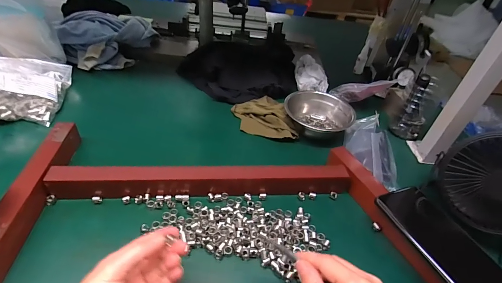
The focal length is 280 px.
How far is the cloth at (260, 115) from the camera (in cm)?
54.3
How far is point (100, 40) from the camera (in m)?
0.644
